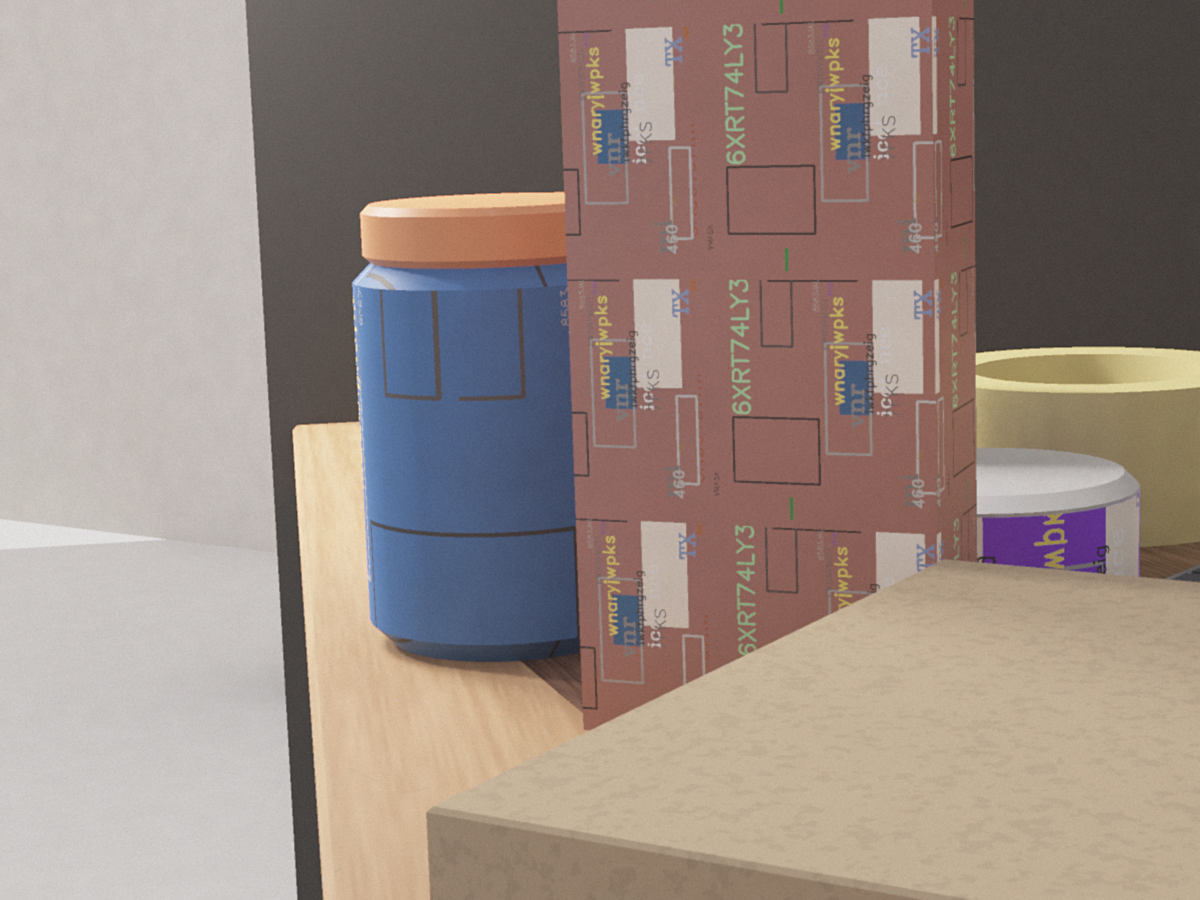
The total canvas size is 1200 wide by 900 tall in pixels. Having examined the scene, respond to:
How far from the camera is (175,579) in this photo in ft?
15.069

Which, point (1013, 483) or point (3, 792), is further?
point (3, 792)

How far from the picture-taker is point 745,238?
488 millimetres

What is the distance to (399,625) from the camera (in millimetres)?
592

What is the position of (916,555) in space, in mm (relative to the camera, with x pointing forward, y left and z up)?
(485, -67, -22)

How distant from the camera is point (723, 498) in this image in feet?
1.638

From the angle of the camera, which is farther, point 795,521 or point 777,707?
point 795,521

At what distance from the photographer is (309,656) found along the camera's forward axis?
0.608 m

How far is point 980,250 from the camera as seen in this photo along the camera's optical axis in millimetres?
1038

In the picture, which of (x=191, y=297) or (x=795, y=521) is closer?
(x=795, y=521)

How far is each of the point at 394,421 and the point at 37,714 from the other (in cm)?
319.3

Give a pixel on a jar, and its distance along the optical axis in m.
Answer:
(468, 426), 0.572 m

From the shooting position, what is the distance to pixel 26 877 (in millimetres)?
2881

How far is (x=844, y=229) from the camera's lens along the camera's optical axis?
47.9cm

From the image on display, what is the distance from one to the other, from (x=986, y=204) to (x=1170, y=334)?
0.108m

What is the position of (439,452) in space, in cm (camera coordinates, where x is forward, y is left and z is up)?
(57.6, 4.0, -0.1)

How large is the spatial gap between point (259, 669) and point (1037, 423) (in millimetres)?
3267

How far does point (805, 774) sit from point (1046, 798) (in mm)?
36
